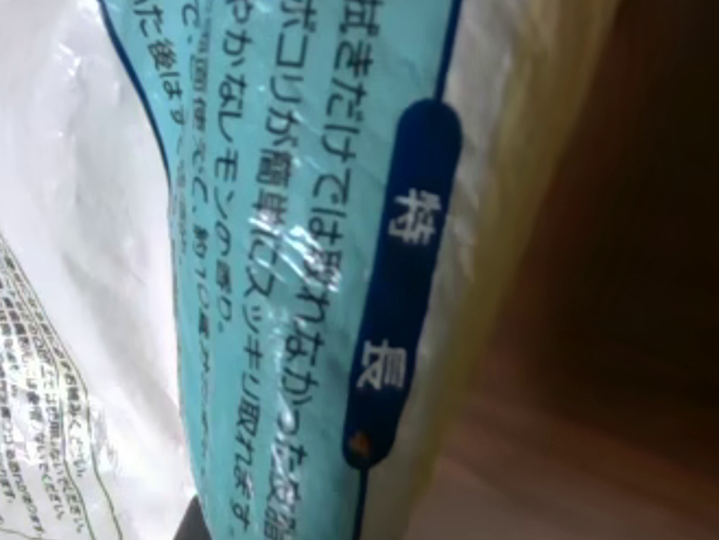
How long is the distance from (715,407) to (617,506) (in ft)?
0.156

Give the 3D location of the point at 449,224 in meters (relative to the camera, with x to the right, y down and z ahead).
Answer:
(0.008, -0.004, 0.064)

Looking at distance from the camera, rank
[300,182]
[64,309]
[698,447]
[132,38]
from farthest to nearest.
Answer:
[698,447] → [64,309] → [132,38] → [300,182]

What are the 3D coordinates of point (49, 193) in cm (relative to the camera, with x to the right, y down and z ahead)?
(-5.7, -1.4, 12.4)

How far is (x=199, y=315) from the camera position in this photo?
67 millimetres

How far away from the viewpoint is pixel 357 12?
0.062m

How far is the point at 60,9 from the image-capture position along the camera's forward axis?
11.1 cm

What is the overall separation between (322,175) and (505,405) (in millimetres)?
244

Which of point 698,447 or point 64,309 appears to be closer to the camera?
point 64,309

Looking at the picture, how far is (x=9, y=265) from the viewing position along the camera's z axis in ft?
0.441

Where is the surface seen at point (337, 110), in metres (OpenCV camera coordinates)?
(-0.002, -0.014, 0.062)

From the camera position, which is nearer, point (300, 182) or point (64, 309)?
point (300, 182)

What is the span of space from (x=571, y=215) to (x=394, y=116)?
0.245 metres

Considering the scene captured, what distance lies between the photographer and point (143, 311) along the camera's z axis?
121mm

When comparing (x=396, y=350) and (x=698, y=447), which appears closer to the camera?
(x=396, y=350)

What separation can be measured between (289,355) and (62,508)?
0.358ft

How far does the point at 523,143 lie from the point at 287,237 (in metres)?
0.023

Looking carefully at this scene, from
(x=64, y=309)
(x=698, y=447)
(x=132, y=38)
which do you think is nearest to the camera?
(x=132, y=38)

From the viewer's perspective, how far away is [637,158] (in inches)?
11.26

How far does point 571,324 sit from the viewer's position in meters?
0.285

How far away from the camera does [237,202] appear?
6.4 cm

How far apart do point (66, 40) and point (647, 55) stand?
0.244 m

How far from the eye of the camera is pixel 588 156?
0.295 metres
